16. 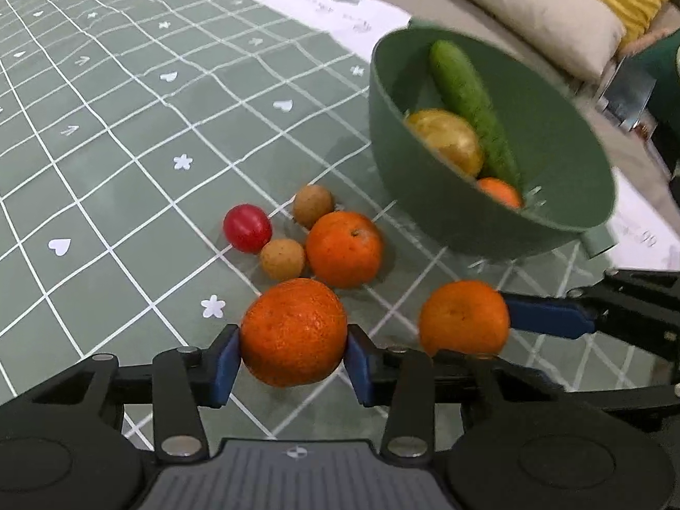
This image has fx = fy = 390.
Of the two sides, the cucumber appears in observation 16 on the right.
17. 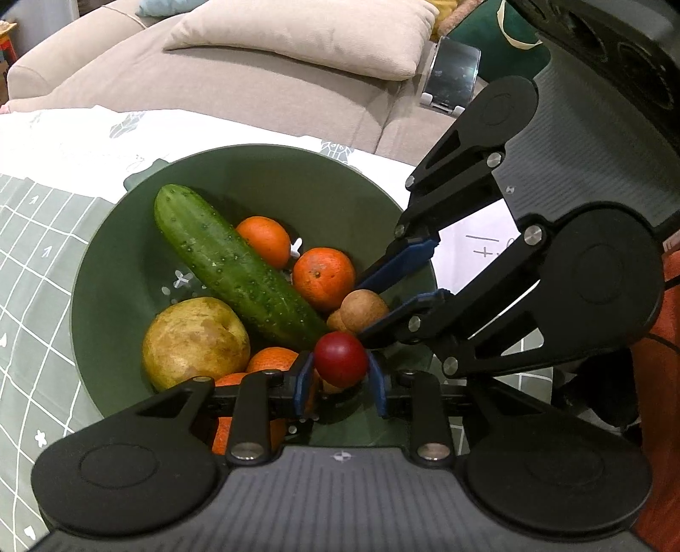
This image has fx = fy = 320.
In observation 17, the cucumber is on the left.
